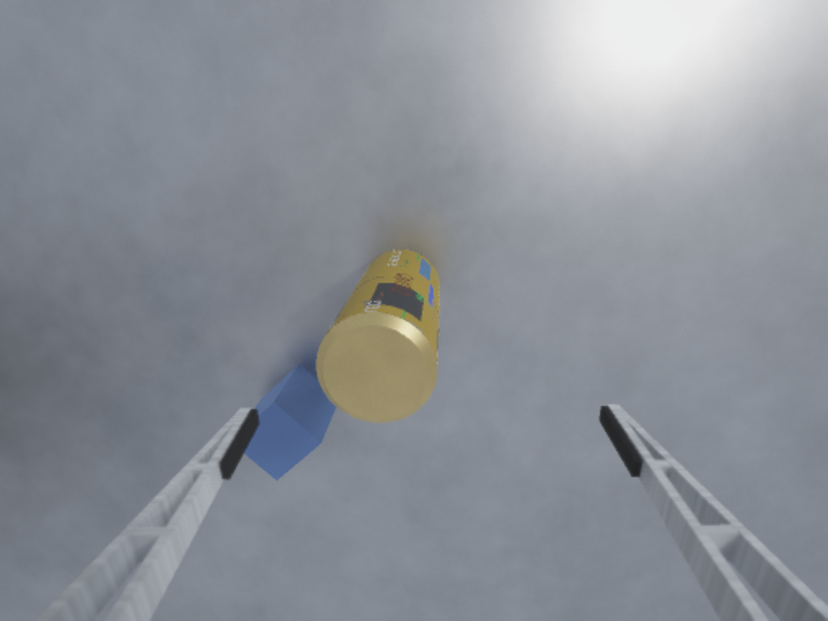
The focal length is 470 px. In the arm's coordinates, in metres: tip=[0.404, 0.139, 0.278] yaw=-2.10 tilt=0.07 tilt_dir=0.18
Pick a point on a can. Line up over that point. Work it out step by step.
Can: at (384, 342)
Where the gripper would land: (437, 262)
Error right in the picture ≈ -0.020 m
Error up in the picture ≈ -0.002 m
Picture right, in the arm's axes = (cos(yaw), sin(yaw)) = (cos(-2.10), sin(-2.10)) = (-0.505, -0.863)
Picture up, in the arm's axes = (-sin(yaw), cos(yaw)) = (0.863, -0.505)
Move = error right × picture right + error up × picture up = -0.020 × (-0.505, -0.863) + (-0.002) × (0.863, -0.505) = (0.008, 0.018) m
New position = tip + move = (0.404, 0.139) + (0.008, 0.018) = (0.412, 0.157) m
Distance to move = √(0.008² + 0.018²) = 0.01970 m
Lined up before moving (within 0.02 m)? 0.01970 < 0.02, so yes
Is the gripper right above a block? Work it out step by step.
Block: at (290, 422)
Where the gripper would land: (437, 262)
Error right in the picture ≈ -0.094 m
Error up in the picture ≈ -0.092 m
Picture right, in the arm's axes = (cos(yaw), sin(yaw)) = (cos(-2.10), sin(-2.10)) = (-0.505, -0.863)
Picture up, in the arm's axes = (-sin(yaw), cos(yaw)) = (0.863, -0.505)
Move = error right × picture right + error up × picture up = -0.094 × (-0.505, -0.863) + (-0.092) × (0.863, -0.505) = (-0.032, 0.128) m
New position = tip + move = (0.404, 0.139) + (-0.032, 0.128) = (0.372, 0.267) m
Distance to move = √((-0.032)² + 0.128²) = 0.132 m
Lined up (within 0.02 m)? 0.132 ≥ 0.02, so no
